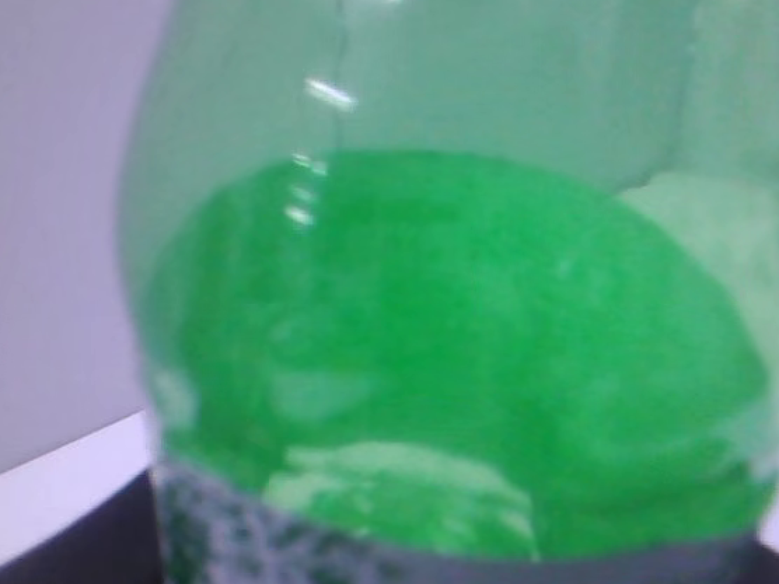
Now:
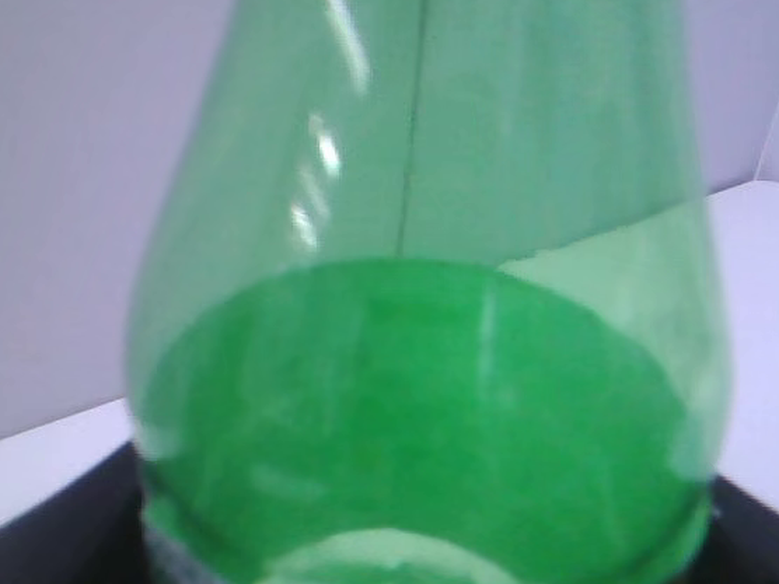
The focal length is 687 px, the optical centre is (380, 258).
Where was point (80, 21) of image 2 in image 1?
[27, 110]
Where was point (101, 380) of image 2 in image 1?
[75, 424]
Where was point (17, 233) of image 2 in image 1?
out of view
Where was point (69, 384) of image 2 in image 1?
[45, 431]
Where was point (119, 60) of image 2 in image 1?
[66, 139]
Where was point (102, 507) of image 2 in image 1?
on the gripper
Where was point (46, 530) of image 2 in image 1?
on the gripper
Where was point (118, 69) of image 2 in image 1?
[65, 147]
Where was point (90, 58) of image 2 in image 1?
[39, 140]
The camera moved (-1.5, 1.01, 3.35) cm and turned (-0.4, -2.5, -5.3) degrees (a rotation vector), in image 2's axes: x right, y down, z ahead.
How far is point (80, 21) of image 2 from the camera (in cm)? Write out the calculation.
In image 1: (27, 110)
Lens distortion: small
Corrected for the turn = (27, 110) rotated by (0.4, 2.5, 5.3) degrees = (78, 78)
Shift in y = 78 - 21 = 57 px
Pixels from centre = 78 - 258 = -180 px
Depth = (focal length * move down - pixels from centre * move ahead) / shift = (687 * 1.01 - (-180) * 3.35) / 57 = (693.87 - (-603)) / 57 = 1296.87 / 57 = 22.8 cm
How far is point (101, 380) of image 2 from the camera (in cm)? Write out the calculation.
In image 1: (75, 424)
Lens distortion: small
Corrected for the turn = (75, 424) rotated by (0.4, 2.5, 5.3) degrees = (97, 389)
Shift in y = 389 - 380 = 9 px, too small to triangulate
Depth by eye ~ 28.8 cm
